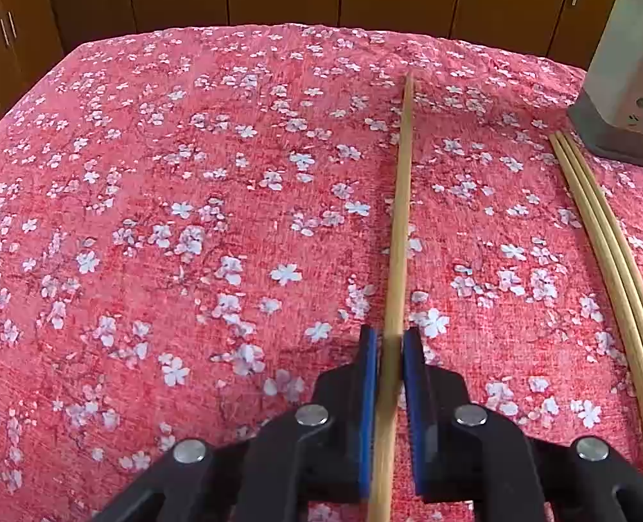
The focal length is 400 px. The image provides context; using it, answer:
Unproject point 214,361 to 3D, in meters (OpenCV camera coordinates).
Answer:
(-0.036, 0.033, 0.127)

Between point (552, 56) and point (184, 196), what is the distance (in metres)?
1.449

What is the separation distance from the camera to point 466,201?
16.9 cm

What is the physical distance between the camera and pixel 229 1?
42.30 inches

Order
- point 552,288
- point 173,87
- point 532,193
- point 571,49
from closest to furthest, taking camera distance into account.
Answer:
point 552,288
point 532,193
point 173,87
point 571,49

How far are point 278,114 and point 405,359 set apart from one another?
0.158 metres

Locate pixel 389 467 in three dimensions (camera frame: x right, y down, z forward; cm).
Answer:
(1.8, 6.1, 10.3)

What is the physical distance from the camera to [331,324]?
0.441 ft

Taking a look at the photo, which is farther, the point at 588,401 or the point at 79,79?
the point at 79,79

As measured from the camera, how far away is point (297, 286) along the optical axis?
14.3cm

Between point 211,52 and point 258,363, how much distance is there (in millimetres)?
241

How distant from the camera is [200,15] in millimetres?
1116

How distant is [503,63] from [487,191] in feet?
0.509

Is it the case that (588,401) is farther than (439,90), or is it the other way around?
(439,90)

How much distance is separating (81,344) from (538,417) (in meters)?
0.165

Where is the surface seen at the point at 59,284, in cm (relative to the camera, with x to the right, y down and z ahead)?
(-11.5, 1.1, 14.4)

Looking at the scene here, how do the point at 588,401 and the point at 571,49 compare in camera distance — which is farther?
the point at 571,49

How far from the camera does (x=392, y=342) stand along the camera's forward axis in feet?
0.408

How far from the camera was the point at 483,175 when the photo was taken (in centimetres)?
17.9

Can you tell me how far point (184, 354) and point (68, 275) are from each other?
7.0 cm

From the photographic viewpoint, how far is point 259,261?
0.150 meters

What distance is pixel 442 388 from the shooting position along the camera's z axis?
0.289 ft

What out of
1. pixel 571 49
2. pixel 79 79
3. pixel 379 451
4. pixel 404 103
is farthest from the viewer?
pixel 571 49
